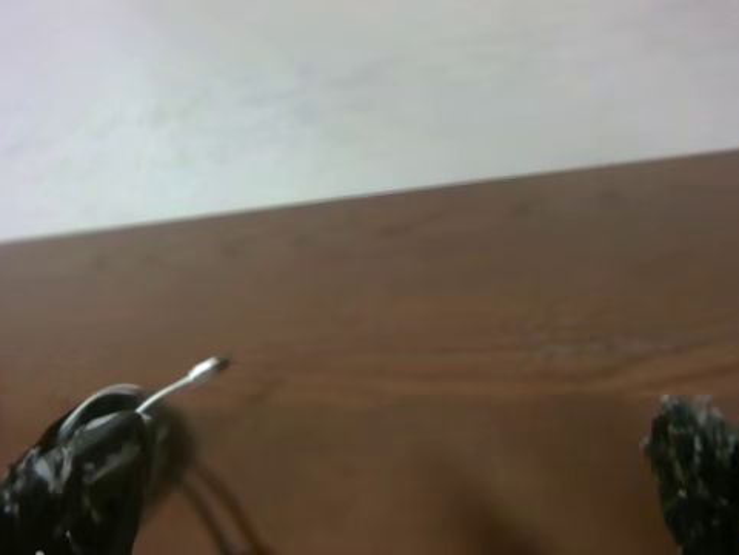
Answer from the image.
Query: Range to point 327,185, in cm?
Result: 63 centimeters
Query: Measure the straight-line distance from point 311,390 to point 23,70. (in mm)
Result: 585 millimeters
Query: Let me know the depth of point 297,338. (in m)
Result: 0.41 meters
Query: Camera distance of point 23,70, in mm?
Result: 633 millimeters
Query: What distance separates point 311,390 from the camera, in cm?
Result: 36 centimeters
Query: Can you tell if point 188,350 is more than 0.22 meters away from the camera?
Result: yes
